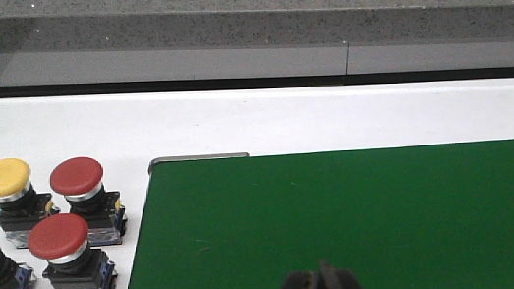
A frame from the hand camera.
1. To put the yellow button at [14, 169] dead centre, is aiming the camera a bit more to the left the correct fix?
yes
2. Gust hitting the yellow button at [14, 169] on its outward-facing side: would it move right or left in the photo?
right
